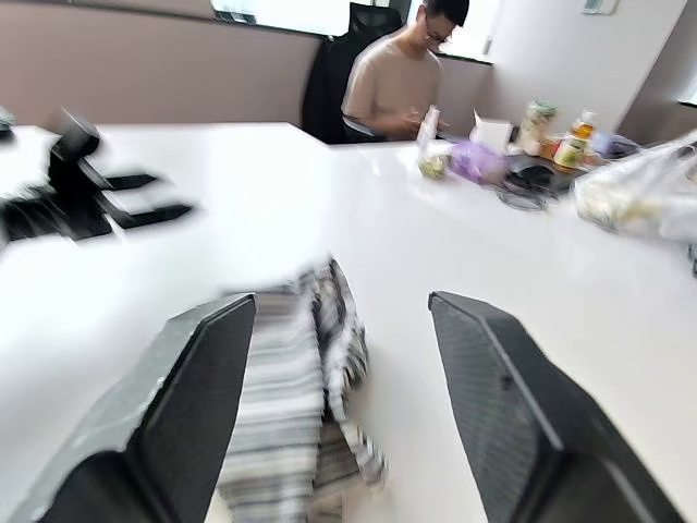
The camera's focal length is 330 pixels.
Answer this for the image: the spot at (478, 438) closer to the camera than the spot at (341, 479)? Yes.
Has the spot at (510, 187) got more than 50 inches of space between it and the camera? No.
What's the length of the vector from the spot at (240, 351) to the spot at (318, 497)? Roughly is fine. Estimated: 6 inches.
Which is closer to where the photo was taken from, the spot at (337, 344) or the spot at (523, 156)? The spot at (337, 344).
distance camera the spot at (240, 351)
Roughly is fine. It's about 4 inches away.
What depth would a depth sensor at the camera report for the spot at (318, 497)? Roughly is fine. The depth is 8 inches.
